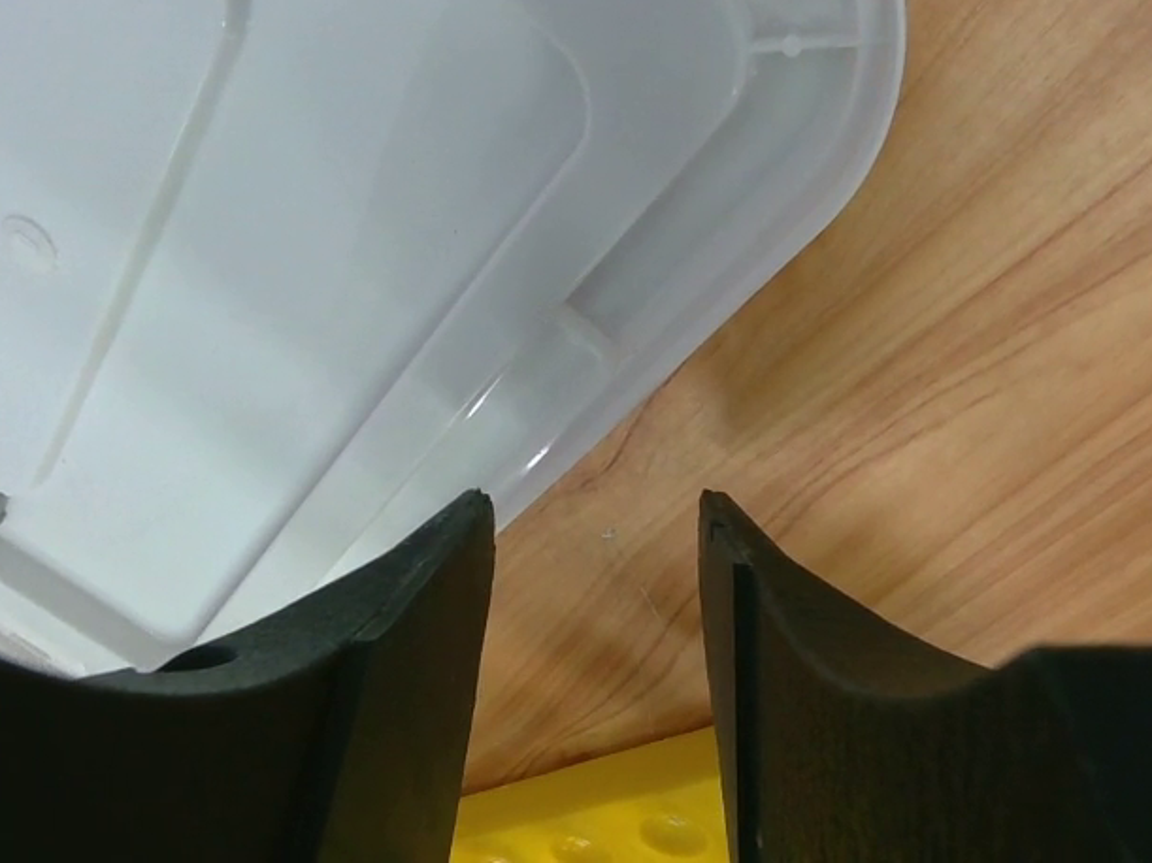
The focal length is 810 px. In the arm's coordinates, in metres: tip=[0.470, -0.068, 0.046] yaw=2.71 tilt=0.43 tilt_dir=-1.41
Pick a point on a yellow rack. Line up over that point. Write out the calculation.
Yellow rack: at (591, 807)
Spot straight below the gripper: (622, 457)
Gap right in the image ≈ -0.007 m
Gap up in the image ≈ -0.104 m
Image right, in the arm's axes = (cos(yaw), sin(yaw)) = (cos(2.71), sin(2.71)) = (-0.908, 0.418)
Image up, in the arm's axes = (-sin(yaw), cos(yaw)) = (-0.418, -0.908)
Move = gap right × image right + gap up × image up = -0.007 × (-0.908, 0.418) + (-0.104) × (-0.418, -0.908) = (0.050, 0.092) m
Target = tip + move = (0.470, -0.068) + (0.050, 0.092) = (0.520, 0.024) m
Length of the move = √(0.050² + 0.092²) = 0.105 m
Lined up already (within 0.02 m)? 0.105 ≥ 0.02, so no
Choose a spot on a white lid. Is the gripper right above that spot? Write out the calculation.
White lid: at (251, 242)
Spot straight below the gripper: (622, 457)
Gap right in the image ≈ -0.071 m
Gap up in the image ≈ 0.042 m
Image right, in the arm's axes = (cos(yaw), sin(yaw)) = (cos(2.71), sin(2.71)) = (-0.908, 0.418)
Image up, in the arm's axes = (-sin(yaw), cos(yaw)) = (-0.418, -0.908)
Move = gap right × image right + gap up × image up = -0.071 × (-0.908, 0.418) + 0.042 × (-0.418, -0.908) = (0.047, -0.068) m
Target = tip + move = (0.470, -0.068) + (0.047, -0.068) = (0.517, -0.136) m
Length of the move = √(0.047² + (-0.068)²) = 0.083 m
Lined up (within 0.02 m)? 0.083 ≥ 0.02, so no
